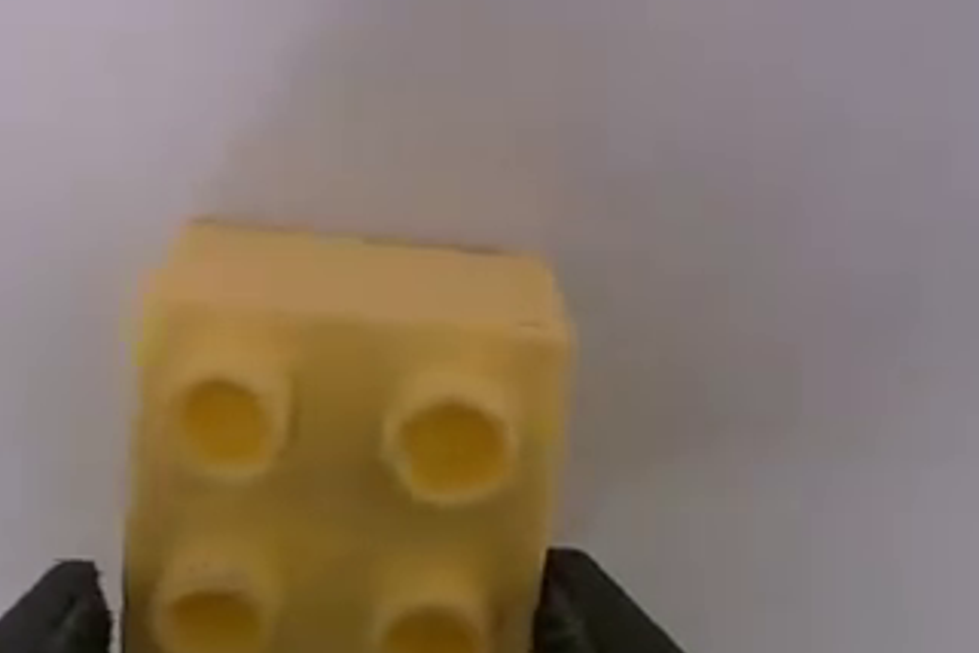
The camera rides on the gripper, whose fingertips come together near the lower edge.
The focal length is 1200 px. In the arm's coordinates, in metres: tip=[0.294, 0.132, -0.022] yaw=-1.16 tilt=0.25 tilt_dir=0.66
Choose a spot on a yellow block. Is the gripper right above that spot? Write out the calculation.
Yellow block: pixel (355, 489)
Where the gripper would land: (326, 623)
Error right in the image ≈ 0.002 m
Error up in the image ≈ 0.014 m
Image right, in the arm's axes = (cos(yaw), sin(yaw)) = (cos(-1.16), sin(-1.16)) = (0.399, -0.917)
Image up, in the arm's axes = (-sin(yaw), cos(yaw)) = (0.917, 0.399)
Move = error right * image right + error up * image up = 0.002 * (0.399, -0.917) + 0.014 * (0.917, 0.399) = (0.014, 0.004) m
Target = tip + move = (0.294, 0.132) + (0.014, 0.004) = (0.308, 0.136) m
Length of the move = sqrt(0.014^2 + 0.004^2) = 0.015 m
Lined up (within 0.02 m)? 0.015 < 0.02, so yes
